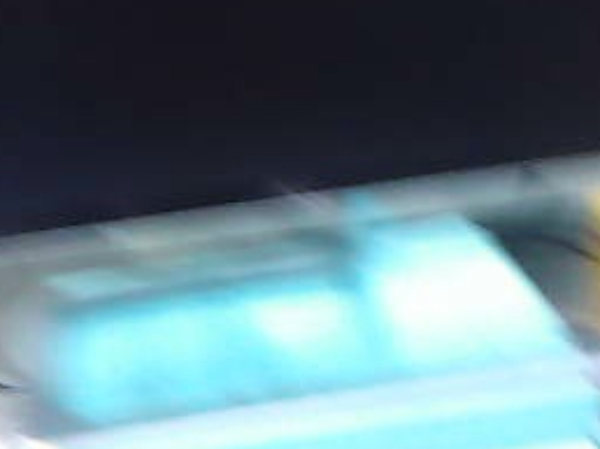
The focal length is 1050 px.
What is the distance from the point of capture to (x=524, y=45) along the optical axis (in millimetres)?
480

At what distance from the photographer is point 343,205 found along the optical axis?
0.504 meters

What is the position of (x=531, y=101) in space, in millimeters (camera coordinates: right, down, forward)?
(108, -57, 493)

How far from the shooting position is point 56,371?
53.8 centimetres

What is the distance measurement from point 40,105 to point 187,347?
0.163 metres

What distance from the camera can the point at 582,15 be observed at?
0.478 meters

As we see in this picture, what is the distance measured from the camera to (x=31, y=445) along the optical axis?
0.484 meters

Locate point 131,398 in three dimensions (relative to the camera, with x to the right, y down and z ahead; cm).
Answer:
(-8.1, 8.3, 51.3)

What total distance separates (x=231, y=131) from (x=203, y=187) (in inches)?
1.17

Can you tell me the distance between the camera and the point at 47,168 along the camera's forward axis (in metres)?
0.464

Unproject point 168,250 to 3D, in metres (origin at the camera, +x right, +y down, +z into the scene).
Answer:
(-0.080, 0.016, 0.648)

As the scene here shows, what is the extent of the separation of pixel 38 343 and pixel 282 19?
22.9cm

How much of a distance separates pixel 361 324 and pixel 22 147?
208mm

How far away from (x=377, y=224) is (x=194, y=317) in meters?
0.137

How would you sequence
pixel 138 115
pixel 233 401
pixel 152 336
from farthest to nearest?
pixel 152 336
pixel 233 401
pixel 138 115

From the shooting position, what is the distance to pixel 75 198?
18.63 inches

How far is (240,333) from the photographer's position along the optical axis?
563mm

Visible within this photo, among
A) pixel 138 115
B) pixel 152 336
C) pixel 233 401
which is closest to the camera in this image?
pixel 138 115

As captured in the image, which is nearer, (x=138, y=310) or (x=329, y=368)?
(x=329, y=368)

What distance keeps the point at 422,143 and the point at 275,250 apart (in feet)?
0.570

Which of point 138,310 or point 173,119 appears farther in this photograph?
point 138,310

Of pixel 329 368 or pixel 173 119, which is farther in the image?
pixel 329 368

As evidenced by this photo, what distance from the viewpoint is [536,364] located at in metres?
0.523
